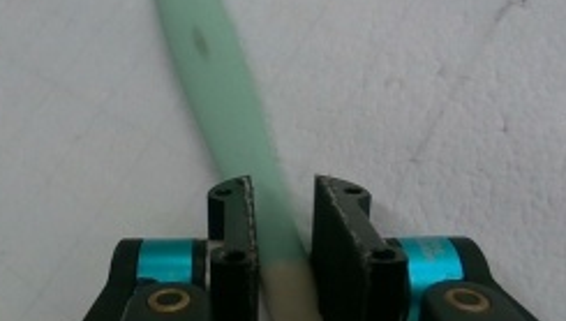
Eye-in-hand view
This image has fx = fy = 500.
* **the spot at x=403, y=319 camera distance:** 0.08 metres.
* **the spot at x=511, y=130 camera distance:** 0.11 metres.
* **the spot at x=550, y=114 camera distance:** 0.11 metres.
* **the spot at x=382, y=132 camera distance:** 0.12 metres.
